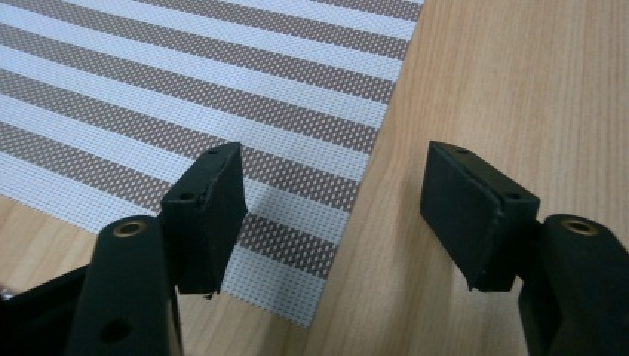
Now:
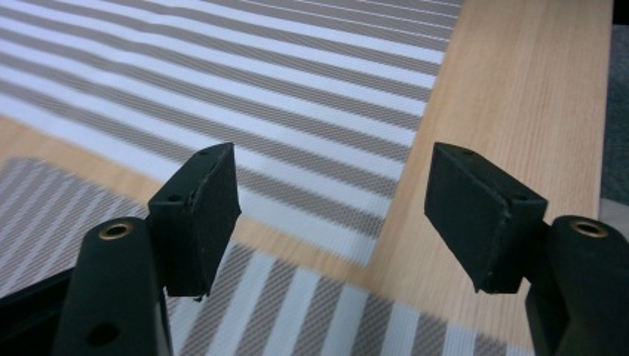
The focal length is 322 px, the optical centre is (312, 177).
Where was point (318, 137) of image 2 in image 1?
[271, 137]
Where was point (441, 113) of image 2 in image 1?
[462, 94]
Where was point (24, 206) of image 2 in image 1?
out of view
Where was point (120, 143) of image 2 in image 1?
out of view
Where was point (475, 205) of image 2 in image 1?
on the gripper
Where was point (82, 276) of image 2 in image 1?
on the gripper
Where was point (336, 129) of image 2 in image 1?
[299, 124]
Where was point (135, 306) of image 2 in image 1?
on the gripper
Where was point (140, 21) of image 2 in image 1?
out of view
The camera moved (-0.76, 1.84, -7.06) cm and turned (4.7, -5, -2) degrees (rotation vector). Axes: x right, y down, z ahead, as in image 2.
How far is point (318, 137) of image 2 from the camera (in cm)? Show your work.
Match in image 1: (271, 137)
Lens distortion: small
Corrected for the turn = (271, 137) rotated by (-4.7, 5, 2) degrees = (300, 163)
Disparity in y = 163 − 137 = 26 px
Pixels from centre = 163 − 177 = -14 px
Depth = (focal length × move down − pixels from centre × move ahead) / disparity = (322 × 1.84 − (-14) × (-7.06)) / 26 = (592.48 − 98.84) / 26 = 493.64 / 26 = 19.0 cm
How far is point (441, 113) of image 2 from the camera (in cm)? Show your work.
Match in image 1: (462, 94)
Lens distortion: small
Corrected for the turn = (462, 94) rotated by (-4.7, 5, 2) degrees = (497, 124)
Disparity in x = 497 − 441 = 56 px
Pixels from centre = 497 − 312 = 185 px
Depth = (focal length × move right − pixels from centre × move ahead) / disparity = (322 × (-0.76) − 185 × (-7.06)) / 56 = (-244.72 − (-1306.1)) / 56 = 1061.38 / 56 = 19.0 cm
